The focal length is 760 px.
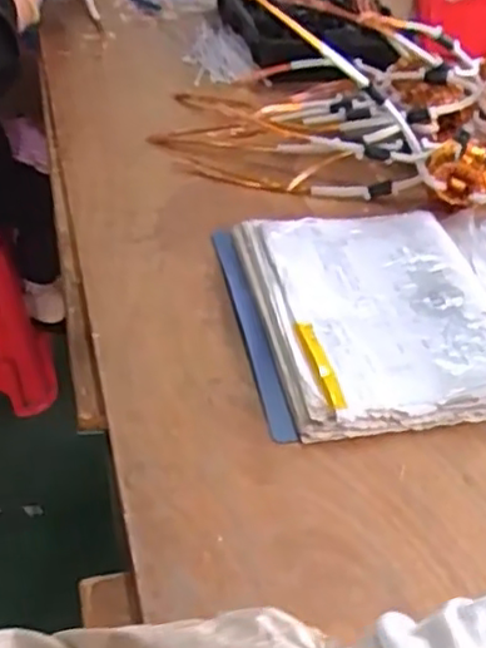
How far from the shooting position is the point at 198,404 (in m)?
0.617

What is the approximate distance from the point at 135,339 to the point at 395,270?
264 mm

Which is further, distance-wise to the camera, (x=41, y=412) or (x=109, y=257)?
(x=41, y=412)

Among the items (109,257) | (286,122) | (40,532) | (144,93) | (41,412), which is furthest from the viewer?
(41,412)

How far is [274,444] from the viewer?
0.588 m

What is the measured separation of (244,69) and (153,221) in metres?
0.436

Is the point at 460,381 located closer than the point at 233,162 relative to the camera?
Yes

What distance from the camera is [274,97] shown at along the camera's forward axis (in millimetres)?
1053

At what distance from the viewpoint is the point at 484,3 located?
1.193 metres

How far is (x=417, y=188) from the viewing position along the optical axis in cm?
90.1

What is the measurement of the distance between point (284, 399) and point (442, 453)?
0.133 metres

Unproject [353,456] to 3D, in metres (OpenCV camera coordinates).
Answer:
(0.085, 0.102, 0.572)

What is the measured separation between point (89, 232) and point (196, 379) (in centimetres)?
26.9

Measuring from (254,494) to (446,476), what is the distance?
15.0 centimetres

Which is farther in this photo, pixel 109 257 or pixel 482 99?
pixel 482 99

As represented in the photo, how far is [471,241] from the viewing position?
2.719 feet

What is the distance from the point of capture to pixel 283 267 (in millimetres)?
735

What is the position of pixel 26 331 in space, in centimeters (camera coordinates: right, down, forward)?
(-43.6, 2.0, 160.7)

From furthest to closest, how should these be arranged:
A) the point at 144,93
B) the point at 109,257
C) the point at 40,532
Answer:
the point at 40,532, the point at 144,93, the point at 109,257

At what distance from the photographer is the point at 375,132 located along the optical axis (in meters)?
0.948

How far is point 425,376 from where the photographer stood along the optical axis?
631 millimetres

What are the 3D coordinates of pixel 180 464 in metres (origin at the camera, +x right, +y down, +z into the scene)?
(-0.045, 0.104, 0.562)

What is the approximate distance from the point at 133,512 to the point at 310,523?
0.123 metres
